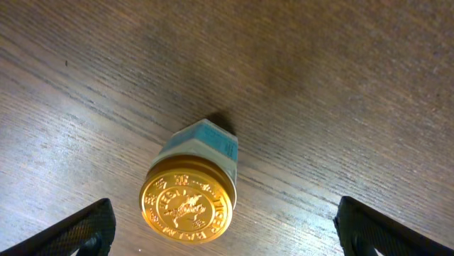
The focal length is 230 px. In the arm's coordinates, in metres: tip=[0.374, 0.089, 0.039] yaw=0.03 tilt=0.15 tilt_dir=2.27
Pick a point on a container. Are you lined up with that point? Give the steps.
Container: pixel (188, 191)
Going straight down, the gripper lands at: (225, 210)
Gap right in the picture ~ -0.014 m
Gap up in the picture ~ 0.010 m
Picture right, in the arm's axes = (cos(yaw), sin(yaw)) = (cos(0.03), sin(0.03)) = (1.000, 0.030)
Picture up, in the arm's axes = (-sin(yaw), cos(yaw)) = (-0.030, 1.000)
Move = gap right * picture right + gap up * picture up = -0.014 * (1.000, 0.030) + 0.010 * (-0.030, 1.000) = (-0.014, 0.010) m
Target = tip + move = (0.374, 0.089) + (-0.014, 0.010) = (0.360, 0.099) m
Distance to move = sqrt((-0.014)**2 + 0.010**2) = 0.017 m
Lined up (within 0.02 m)? 0.017 < 0.02, so yes
